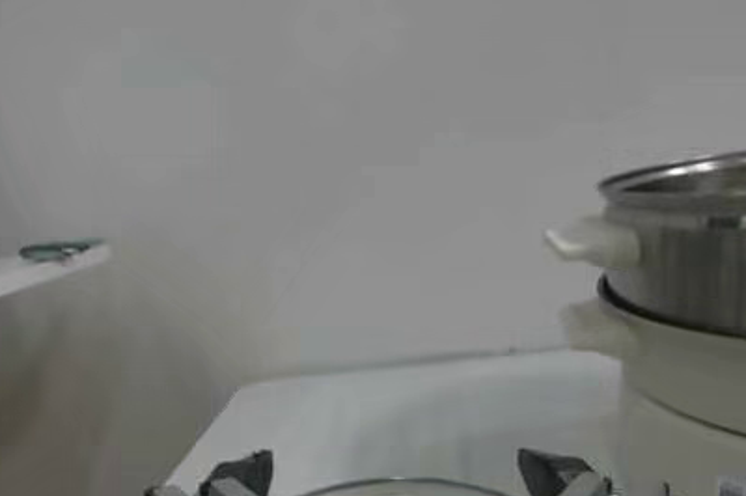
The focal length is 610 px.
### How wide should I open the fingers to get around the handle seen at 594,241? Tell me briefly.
To grasp the handle seen at 594,241, the gripper must open about 0.055 meters.

